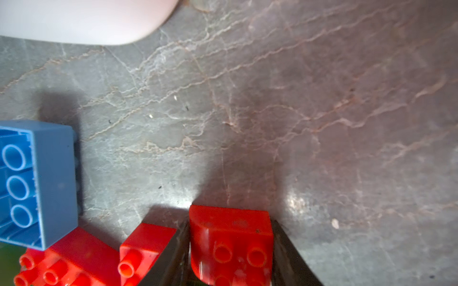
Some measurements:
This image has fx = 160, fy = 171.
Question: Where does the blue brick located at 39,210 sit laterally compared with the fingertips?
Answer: 3.9 in to the left, more or less.

